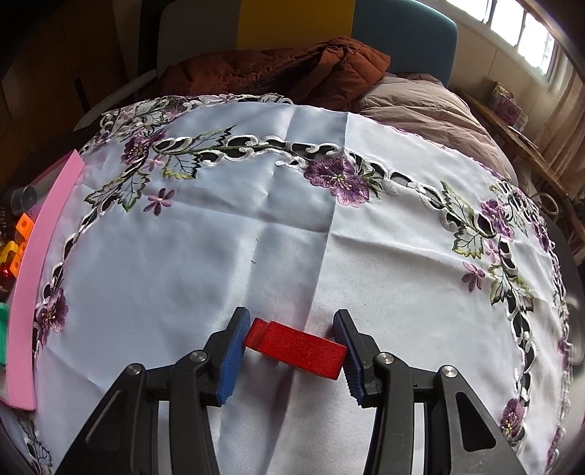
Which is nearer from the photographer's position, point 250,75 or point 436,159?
point 436,159

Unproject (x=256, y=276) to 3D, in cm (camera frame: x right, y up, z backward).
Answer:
(-2.1, -1.2, -13.3)

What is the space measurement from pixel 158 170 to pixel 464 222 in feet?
0.98

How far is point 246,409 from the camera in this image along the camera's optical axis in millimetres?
95

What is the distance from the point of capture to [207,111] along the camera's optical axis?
23.4 cm

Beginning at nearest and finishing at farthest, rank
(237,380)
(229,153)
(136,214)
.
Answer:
(237,380) < (136,214) < (229,153)

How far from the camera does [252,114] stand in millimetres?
226

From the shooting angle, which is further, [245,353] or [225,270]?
[225,270]

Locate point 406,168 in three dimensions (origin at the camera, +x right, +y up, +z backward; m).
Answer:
(0.119, 0.090, -0.198)

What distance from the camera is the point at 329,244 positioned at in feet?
0.48

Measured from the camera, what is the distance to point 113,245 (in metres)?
0.13

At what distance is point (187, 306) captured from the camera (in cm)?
11.9

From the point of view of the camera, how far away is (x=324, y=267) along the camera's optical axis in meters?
0.14

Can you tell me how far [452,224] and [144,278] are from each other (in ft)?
0.83

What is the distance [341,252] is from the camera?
0.475 feet

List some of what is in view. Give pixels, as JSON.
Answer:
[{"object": "pink box", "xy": [44, 234]}]

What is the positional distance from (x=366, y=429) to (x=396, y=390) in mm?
62

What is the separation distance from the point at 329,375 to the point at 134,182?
21.8 centimetres
